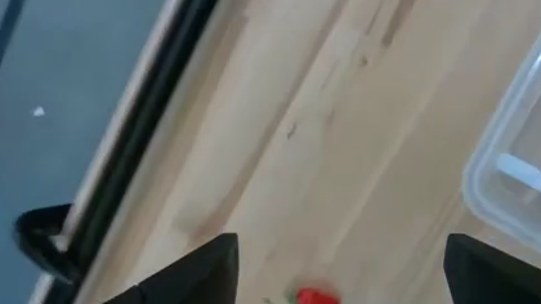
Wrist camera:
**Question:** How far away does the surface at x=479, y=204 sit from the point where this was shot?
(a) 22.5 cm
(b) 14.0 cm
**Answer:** a

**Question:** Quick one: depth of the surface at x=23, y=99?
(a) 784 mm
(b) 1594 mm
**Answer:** b

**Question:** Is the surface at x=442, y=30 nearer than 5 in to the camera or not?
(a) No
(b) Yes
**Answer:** a

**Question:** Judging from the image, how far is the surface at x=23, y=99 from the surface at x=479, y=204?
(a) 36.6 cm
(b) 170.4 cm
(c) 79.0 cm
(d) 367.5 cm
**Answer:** b

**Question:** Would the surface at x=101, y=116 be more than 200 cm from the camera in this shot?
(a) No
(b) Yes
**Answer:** a

